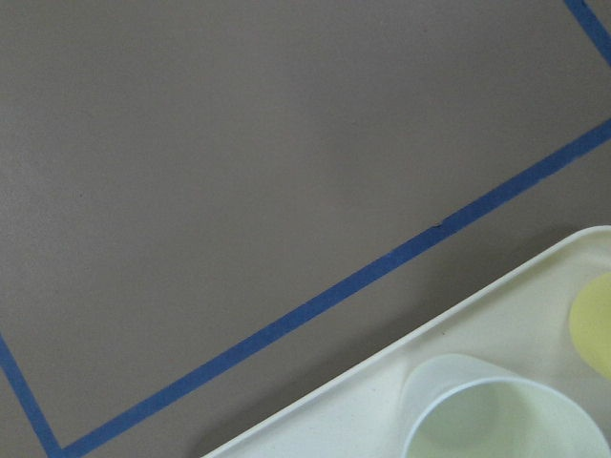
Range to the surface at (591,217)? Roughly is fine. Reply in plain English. That's 25cm.
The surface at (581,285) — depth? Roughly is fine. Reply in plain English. Around 24cm.
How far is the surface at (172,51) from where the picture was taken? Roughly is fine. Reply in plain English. 27cm from the camera.
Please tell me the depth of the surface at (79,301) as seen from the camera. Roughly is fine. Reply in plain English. I'd say 27cm.
